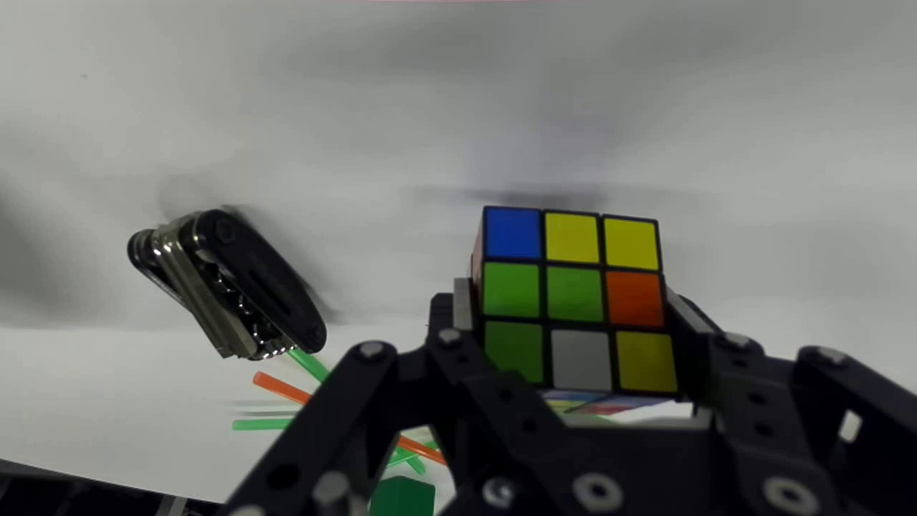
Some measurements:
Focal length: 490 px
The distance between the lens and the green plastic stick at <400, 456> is 16.5 in.
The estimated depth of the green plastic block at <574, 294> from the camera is 5.8 in.
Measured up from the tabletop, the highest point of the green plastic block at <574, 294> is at 2.3 in.
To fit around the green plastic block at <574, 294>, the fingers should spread 0.7 in.
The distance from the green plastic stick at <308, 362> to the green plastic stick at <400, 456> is 6.5 in.
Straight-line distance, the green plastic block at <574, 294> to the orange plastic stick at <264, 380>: 8.0 in.
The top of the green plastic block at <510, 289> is 2.3 in above the tabletop.
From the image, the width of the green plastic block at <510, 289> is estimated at 0.7 in.
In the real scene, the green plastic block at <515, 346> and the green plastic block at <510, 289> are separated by 0.7 in, point to point.
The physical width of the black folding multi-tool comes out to 1.7 in.
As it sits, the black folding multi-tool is 1.5 in tall.
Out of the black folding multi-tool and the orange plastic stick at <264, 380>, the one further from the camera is the orange plastic stick.
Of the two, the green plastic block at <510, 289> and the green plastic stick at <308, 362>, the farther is the green plastic stick.
